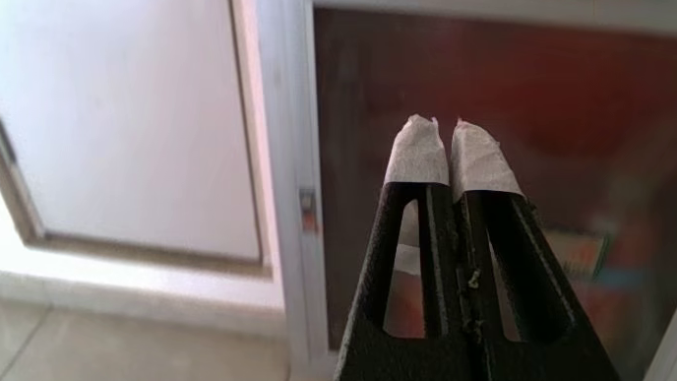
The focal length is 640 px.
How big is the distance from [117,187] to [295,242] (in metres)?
0.507

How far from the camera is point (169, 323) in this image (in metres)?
1.514

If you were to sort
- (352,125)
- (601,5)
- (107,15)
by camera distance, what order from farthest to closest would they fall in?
(107,15)
(352,125)
(601,5)

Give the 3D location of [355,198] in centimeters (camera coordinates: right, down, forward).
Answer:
(2.7, 1.1, 93.6)

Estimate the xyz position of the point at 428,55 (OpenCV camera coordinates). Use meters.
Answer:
(0.109, -0.162, 0.759)

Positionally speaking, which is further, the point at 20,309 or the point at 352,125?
the point at 20,309

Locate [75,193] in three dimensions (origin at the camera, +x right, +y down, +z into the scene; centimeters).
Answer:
(-54.3, 0.5, 138.0)

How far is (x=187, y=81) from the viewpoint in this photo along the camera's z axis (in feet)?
3.700

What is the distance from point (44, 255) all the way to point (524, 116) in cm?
114.8

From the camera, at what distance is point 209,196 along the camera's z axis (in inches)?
51.17

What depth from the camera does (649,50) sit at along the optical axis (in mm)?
693

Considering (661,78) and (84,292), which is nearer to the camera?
(661,78)

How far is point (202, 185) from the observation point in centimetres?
128.3

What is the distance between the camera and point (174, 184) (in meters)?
1.299

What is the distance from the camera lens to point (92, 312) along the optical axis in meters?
1.546

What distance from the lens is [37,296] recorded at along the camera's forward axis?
1.569 meters

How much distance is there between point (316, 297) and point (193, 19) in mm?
500

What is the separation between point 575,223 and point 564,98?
0.693ft

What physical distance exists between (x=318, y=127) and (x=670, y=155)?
0.456 metres

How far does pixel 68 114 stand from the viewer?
123.7 cm

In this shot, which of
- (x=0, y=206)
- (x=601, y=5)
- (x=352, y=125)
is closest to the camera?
(x=601, y=5)

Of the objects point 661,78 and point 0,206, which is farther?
point 0,206

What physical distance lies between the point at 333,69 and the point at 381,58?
0.064 meters
